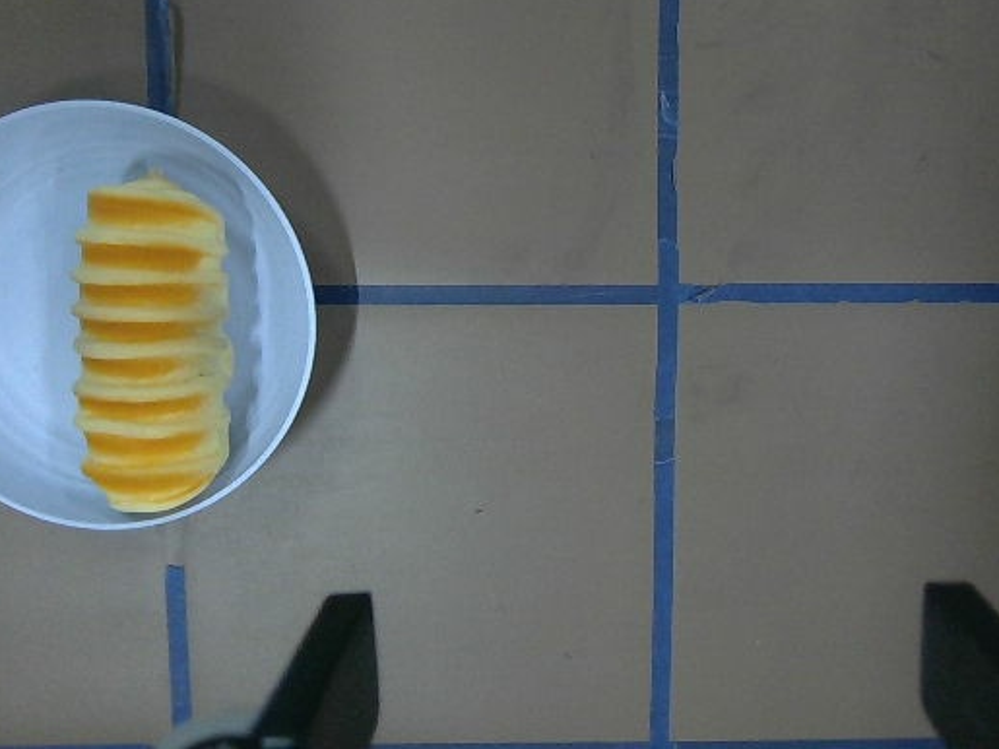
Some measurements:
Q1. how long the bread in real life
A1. approx. 156mm

